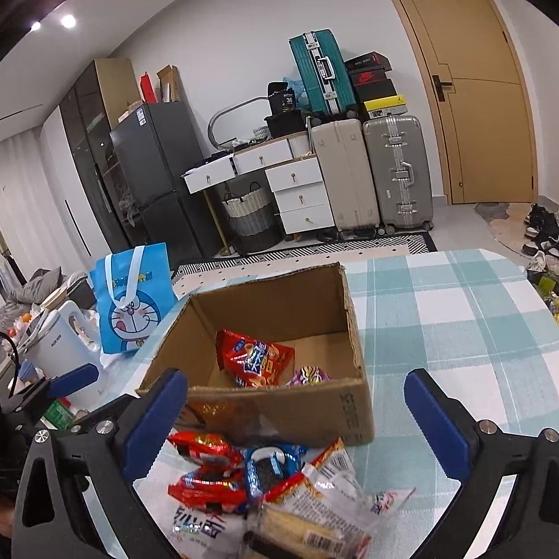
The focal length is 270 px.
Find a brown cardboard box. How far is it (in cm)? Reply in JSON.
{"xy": [304, 309], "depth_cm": 32.7}
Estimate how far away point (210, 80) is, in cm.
157.9
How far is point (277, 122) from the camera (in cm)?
150.4
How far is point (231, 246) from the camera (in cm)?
223.9
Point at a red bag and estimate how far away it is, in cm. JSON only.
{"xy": [256, 363], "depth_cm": 28.2}
